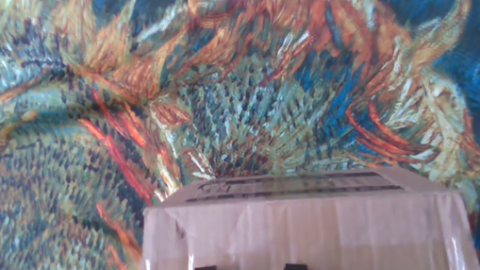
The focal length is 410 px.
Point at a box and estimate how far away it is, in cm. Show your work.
Position in the image: (370, 224)
Endpoints: (143, 237), (468, 223)
Apparent size = sqrt((468 - 143)^2 + (237 - 223)^2) = 325 px
Real size: about 20.4 cm
Distance = focal length * real size / apparent size = 410 * 20.4 / 325 = 25.7 cm
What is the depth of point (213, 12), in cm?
39.0
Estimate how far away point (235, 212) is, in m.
0.255
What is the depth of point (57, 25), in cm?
39.8
